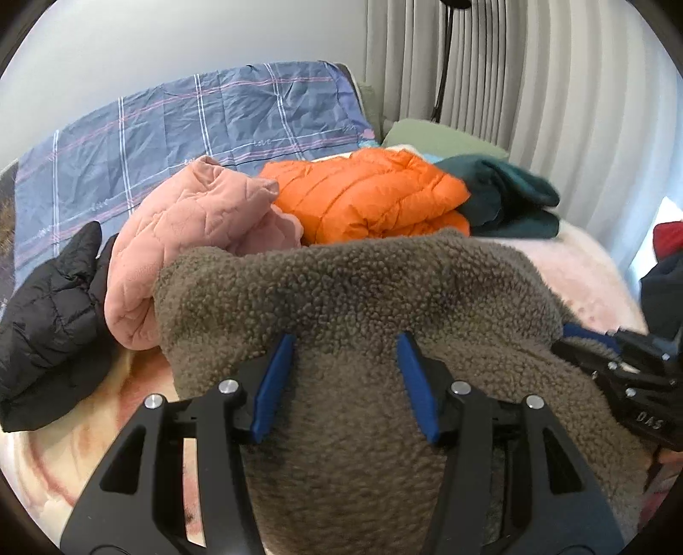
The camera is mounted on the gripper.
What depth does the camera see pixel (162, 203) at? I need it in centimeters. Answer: 24.1 centimeters
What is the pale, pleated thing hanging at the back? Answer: It is a curtain.
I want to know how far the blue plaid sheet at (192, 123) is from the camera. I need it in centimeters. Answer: 73.1 centimeters
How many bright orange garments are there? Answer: There is one bright orange garment.
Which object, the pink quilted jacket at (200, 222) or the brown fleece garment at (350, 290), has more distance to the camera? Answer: the pink quilted jacket
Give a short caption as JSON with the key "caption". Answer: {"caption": "A robot gripper holding up a fuzzy brown fleece item in front of a bed with folded clothes"}
